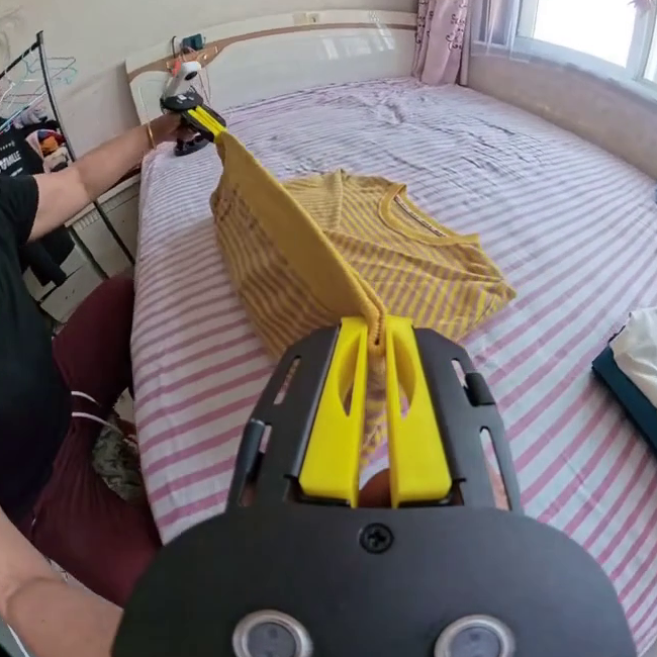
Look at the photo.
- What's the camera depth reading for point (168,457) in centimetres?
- I'd estimate 47.0 cm.
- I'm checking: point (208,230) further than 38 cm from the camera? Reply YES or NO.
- YES
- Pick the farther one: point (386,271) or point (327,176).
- That would be point (327,176).
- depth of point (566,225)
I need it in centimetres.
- That's 69.1 cm.
